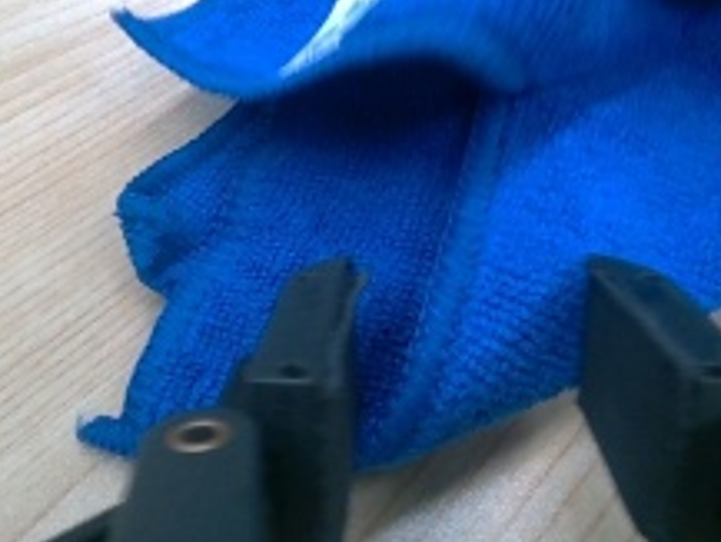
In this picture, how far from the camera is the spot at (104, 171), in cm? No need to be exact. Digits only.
15
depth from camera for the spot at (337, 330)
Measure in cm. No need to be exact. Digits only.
8
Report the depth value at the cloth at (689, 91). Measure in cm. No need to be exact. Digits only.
13
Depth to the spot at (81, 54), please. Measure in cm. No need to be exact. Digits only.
17
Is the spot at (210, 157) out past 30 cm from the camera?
Nope
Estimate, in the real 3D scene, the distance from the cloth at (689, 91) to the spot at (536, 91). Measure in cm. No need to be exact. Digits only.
3
